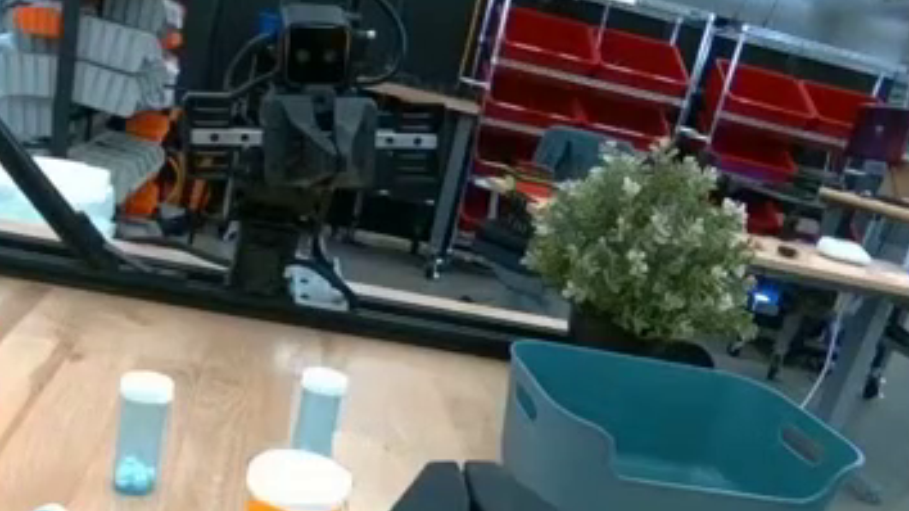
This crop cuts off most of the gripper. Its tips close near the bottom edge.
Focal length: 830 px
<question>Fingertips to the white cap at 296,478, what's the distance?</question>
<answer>0.252 m.</answer>
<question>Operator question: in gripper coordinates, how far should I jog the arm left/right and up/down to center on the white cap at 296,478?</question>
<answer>Left by 0.044 m, down by 0.120 m.</answer>
